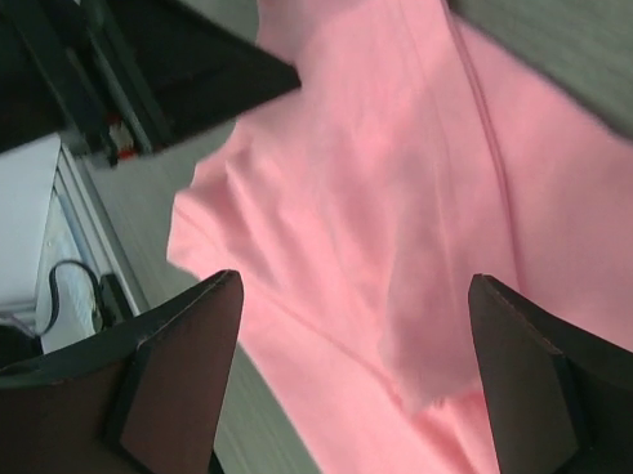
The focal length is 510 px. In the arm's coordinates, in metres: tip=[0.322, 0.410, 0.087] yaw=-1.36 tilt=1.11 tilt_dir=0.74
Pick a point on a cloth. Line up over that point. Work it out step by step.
Cloth: pixel (427, 164)
Where the gripper would land: (448, 275)
Error right in the image ~ -0.012 m
Error up in the image ~ 0.041 m
Image right, in the arm's axes = (cos(yaw), sin(yaw)) = (cos(-1.36), sin(-1.36)) = (0.209, -0.978)
Image up, in the arm's axes = (-sin(yaw), cos(yaw)) = (0.978, 0.209)
Move = error right * image right + error up * image up = -0.012 * (0.209, -0.978) + 0.041 * (0.978, 0.209) = (0.038, 0.020) m
Goal = tip + move = (0.322, 0.410) + (0.038, 0.020) = (0.360, 0.430) m
Length of the move = sqrt(0.038**2 + 0.020**2) = 0.043 m
Lined up before moving (within 0.02 m)? 0.043 >= 0.02, so no
